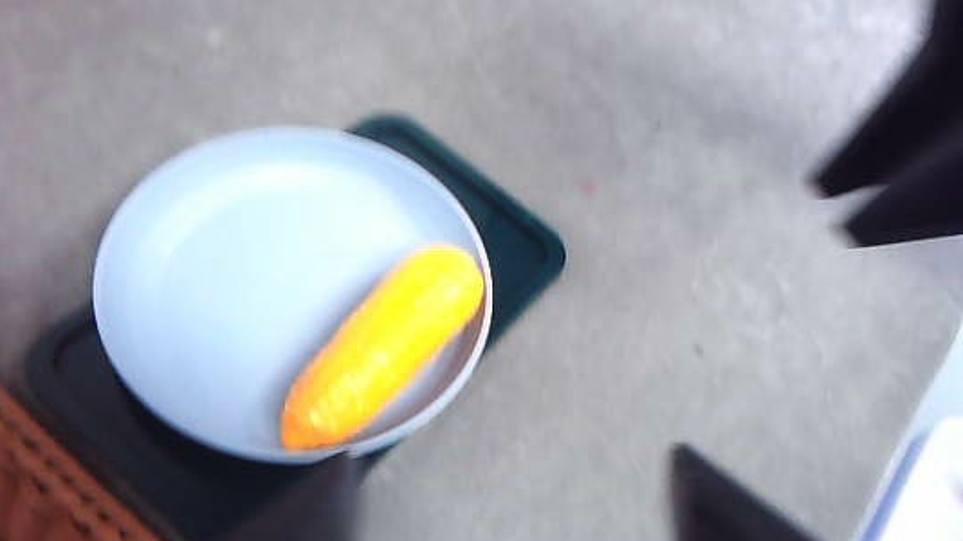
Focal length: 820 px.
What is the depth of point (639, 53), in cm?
65.1
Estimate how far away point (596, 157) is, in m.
0.579
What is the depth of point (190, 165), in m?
0.455
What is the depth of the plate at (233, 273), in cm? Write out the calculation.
Actual span ≈ 20.2 cm
Edge pixels: (96, 325), (489, 264)
Span in the image = √((489 − 96)² + (325 − 264)²) = 398 px
Distance = focal length × actual span ÷ span in the image = 820 × 20.2 ÷ 398 = 41.6 cm
